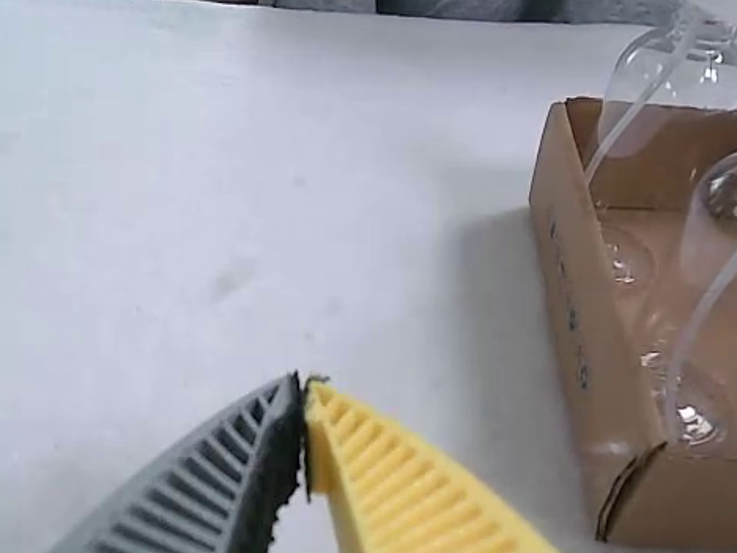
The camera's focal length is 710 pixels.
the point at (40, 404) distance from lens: 0.286 meters
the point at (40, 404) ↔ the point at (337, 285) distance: 0.135 meters
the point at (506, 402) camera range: 0.295 meters
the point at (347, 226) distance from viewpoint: 0.362 meters
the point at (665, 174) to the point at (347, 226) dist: 0.160 meters
